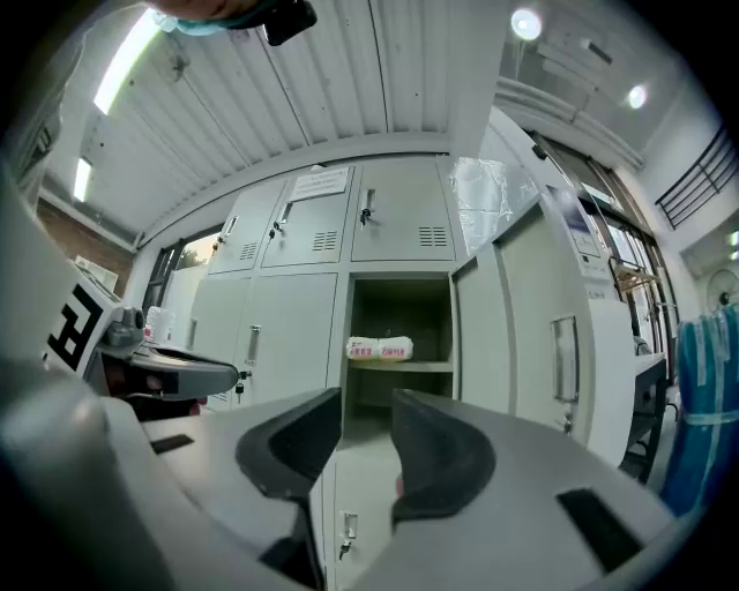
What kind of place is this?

An indoor room with metal lockers

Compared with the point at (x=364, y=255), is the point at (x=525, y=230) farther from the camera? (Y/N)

N.

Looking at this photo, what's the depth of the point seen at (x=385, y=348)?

35.3 cm.

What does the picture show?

A gripper faces a bank of light grey metal lockers, one of which is open with a white, red-printed item on its shelf.

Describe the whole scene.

A wide fisheye view looks past a gripper's two dark-tipped jaws at a set of grey metal lockers with keys hanging from several locks. A locker door in the middle stands open, showing a shelf inside. Bright lights shine from the ceiling, and something blue is wrapped in clear plastic at the right.

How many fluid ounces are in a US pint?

There are 16 US fluid ounces in a US pint.

